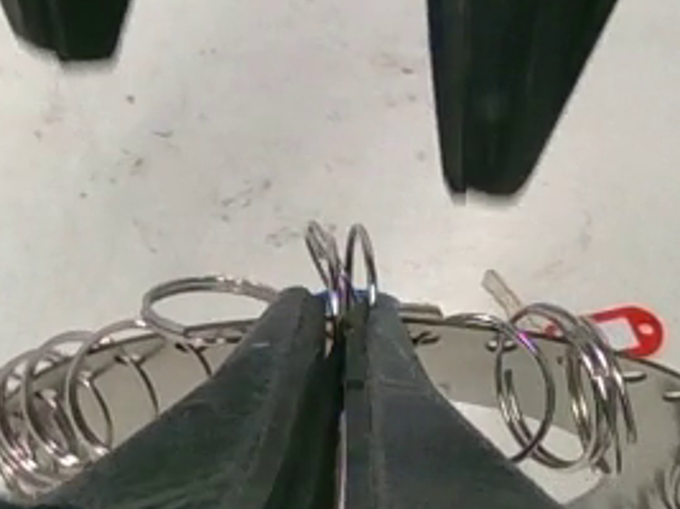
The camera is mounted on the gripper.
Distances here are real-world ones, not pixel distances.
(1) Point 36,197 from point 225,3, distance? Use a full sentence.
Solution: Point 225,3 lies at a distance from point 36,197 of about 5.7 inches.
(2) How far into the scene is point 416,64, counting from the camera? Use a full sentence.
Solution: Seen from the camera, point 416,64 lies at a depth of 20.7 inches.
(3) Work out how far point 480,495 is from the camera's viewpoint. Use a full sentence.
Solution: In camera coordinates, point 480,495 has a depth of 3.2 inches.
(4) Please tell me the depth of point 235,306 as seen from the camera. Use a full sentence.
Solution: The range from the camera to point 235,306 is 17.6 inches.
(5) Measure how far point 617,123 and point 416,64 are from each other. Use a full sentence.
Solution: From point 617,123 to point 416,64 it is 3.9 inches.
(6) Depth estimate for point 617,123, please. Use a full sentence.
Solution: In this image, the depth of point 617,123 is roughly 19.5 inches.
